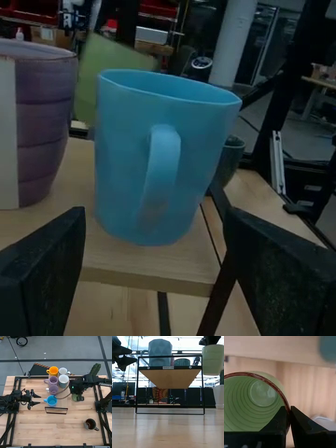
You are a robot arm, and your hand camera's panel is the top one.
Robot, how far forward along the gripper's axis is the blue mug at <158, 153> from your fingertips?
36 mm
